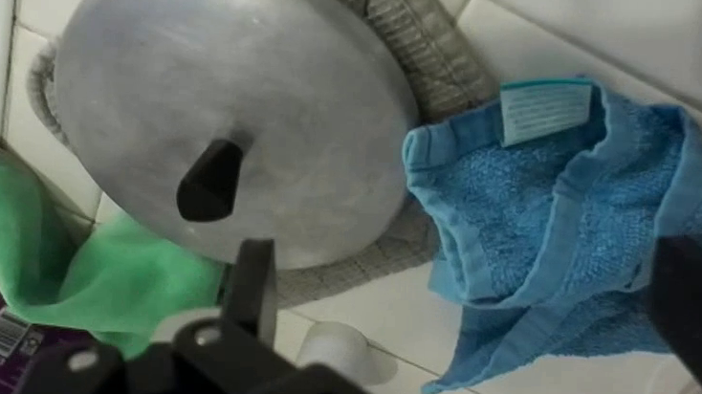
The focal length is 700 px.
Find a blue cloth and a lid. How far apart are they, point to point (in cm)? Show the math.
Blue cloth: pixel (550, 207), depth ≈ 27.3 cm
Lid: pixel (236, 106), depth ≈ 27.1 cm
Difference across the image ≈ 12.8 cm
Depth difference = 27.3 − 27.1 = 0.2 cm
Total distance = √(difference across the image² + depth difference²) = √(12.8² + 0.2²) = 12.8 cm
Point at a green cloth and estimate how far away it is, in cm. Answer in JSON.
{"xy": [108, 286], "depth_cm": 35.3}
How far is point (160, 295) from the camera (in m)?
0.353
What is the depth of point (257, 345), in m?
0.113
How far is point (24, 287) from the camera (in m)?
0.340
